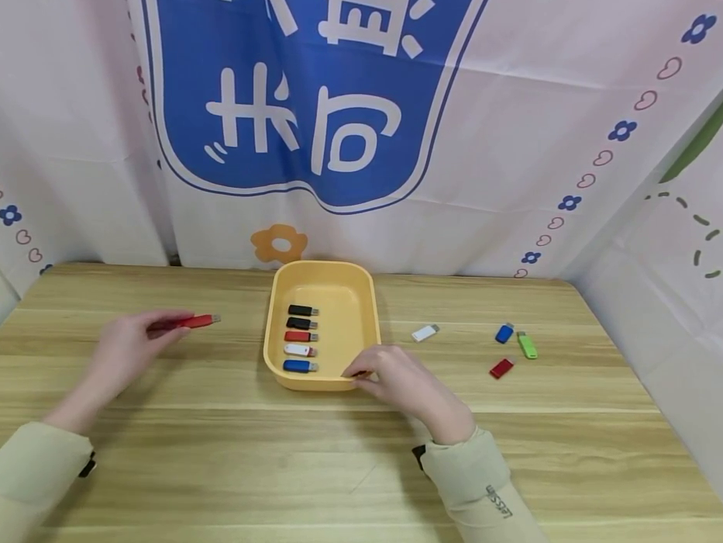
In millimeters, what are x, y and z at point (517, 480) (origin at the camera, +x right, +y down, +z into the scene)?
(196, 294, 485)

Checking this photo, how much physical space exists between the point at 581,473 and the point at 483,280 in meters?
0.39

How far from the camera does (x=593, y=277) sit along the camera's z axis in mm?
757

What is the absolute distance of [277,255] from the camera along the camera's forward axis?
2.219ft

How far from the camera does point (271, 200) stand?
1.937 feet

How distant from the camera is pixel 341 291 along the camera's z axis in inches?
25.96

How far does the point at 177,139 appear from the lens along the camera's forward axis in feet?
1.58

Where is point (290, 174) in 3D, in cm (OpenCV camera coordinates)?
(-10.9, -16.6, 56.7)

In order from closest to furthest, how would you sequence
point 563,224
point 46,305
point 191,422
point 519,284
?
point 191,422 < point 46,305 < point 563,224 < point 519,284

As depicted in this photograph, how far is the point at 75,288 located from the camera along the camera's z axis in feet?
2.00

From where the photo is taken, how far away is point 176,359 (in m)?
0.54

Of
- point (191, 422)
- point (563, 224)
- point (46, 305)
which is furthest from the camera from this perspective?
point (563, 224)

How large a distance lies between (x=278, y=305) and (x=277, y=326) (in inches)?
1.70

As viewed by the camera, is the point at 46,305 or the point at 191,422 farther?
the point at 46,305

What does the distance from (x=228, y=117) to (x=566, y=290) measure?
2.321ft

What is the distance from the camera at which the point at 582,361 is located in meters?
0.64

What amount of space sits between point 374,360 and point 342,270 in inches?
9.98

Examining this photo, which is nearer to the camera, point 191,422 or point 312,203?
point 191,422

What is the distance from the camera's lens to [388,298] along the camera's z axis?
69.3 cm

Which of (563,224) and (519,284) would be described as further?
(519,284)

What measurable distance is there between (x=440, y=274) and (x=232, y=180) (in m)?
0.45

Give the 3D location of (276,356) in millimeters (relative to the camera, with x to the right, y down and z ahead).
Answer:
(-127, 143, 555)

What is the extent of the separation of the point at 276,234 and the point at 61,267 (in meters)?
0.40
